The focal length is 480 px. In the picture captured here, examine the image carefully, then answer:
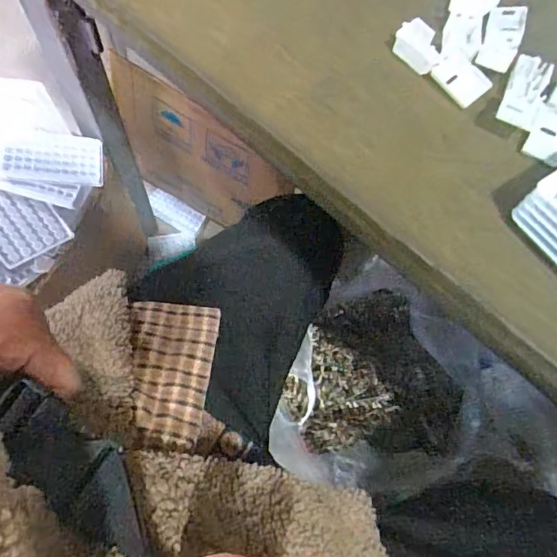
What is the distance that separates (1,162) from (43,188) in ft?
0.207

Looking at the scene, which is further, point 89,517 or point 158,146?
point 158,146

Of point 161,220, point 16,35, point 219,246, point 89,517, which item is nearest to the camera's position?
point 89,517

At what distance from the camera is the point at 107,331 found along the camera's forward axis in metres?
0.328

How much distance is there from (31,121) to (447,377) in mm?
718

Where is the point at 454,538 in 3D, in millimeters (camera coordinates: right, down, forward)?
(239, 353, 658)

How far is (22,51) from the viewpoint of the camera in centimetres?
131.7

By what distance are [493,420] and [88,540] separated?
0.652m

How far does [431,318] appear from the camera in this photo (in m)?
0.716

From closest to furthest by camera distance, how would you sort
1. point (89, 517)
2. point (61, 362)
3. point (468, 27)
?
1. point (89, 517)
2. point (61, 362)
3. point (468, 27)

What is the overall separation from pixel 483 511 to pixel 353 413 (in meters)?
0.215

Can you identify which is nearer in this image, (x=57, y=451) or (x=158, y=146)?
(x=57, y=451)

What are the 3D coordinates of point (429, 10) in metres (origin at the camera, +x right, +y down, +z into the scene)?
(0.092, -0.163, 0.295)

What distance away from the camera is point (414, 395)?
742mm

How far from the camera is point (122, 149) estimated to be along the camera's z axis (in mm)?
773

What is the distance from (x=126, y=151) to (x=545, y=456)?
773 mm

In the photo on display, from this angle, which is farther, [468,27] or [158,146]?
[158,146]

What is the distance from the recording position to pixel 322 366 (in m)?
0.748

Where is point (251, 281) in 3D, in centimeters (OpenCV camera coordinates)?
(-2.4, 0.2, 43.3)

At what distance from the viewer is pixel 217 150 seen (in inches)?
32.29

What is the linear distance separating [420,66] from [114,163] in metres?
0.654

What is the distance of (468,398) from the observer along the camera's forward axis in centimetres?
72.0

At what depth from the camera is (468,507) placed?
2.214ft
